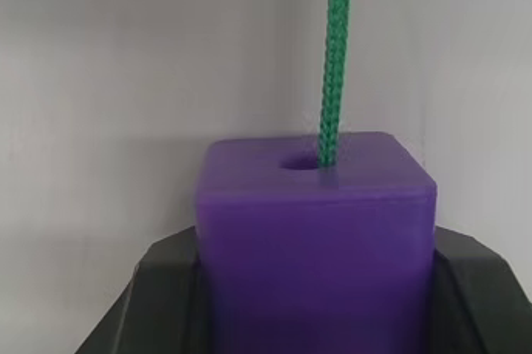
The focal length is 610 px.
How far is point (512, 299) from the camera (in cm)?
6.9
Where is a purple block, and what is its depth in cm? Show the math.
Position in the image: (316, 255)
Opposite edges: (204, 267), (430, 261)
Span in the image = √((430 − 204)² + (267 − 261)²) = 226 px
Actual span ≈ 2.8 cm
Depth = focal length × actual span ÷ span in the image = 610 × 2.8 ÷ 226 = 7.6 cm
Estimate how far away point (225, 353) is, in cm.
8.0
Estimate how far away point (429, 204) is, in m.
0.073
